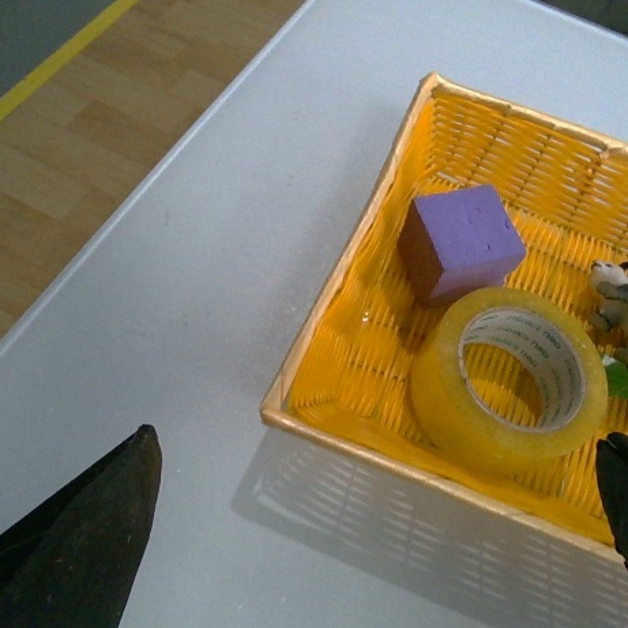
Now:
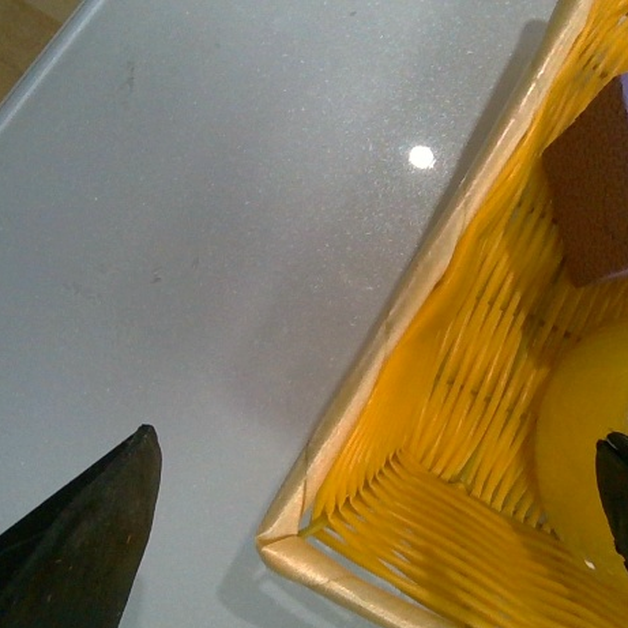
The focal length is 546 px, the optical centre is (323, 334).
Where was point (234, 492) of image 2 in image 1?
[239, 440]
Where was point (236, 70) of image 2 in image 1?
[225, 215]
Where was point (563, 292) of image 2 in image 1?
[417, 313]
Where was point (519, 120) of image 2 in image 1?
[368, 218]
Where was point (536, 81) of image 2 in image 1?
[373, 201]
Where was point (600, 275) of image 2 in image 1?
[429, 296]
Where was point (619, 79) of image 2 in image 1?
[413, 199]
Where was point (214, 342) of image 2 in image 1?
[221, 357]
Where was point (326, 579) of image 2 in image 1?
[296, 423]
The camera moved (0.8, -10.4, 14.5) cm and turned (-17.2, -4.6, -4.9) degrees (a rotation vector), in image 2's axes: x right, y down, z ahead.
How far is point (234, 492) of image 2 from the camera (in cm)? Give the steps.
In image 1: (239, 440)
Lens distortion: small
With the camera's turn undone = (239, 440) rotated by (17.2, 4.6, 4.9) degrees = (283, 269)
Parallax in y = 269 - 492 = -223 px
Pixels from centre = 269 - 334 = -65 px
Depth = (focal length · move down - pixels from centre · move ahead) / parallax = (546 · (-10.4) - (-65) · 14.5) / (-223) = (-5678.4 - (-942.5)) / (-223) = -4735.9 / (-223) = 21.2 cm
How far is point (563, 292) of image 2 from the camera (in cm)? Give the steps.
In image 1: (417, 313)
Lens distortion: small
With the camera's turn undone = (417, 313) rotated by (17.2, 4.6, 4.9) degrees = (479, 151)
Parallax in y = 151 - 292 = -141 px
Pixels from centre = 151 - 334 = -183 px
Depth = (focal length · move down - pixels from centre · move ahead) / parallax = (546 · (-10.4) - (-183) · 14.5) / (-141) = (-5678.4 - (-2653.5)) / (-141) = -3024.9 / (-141) = 21.5 cm
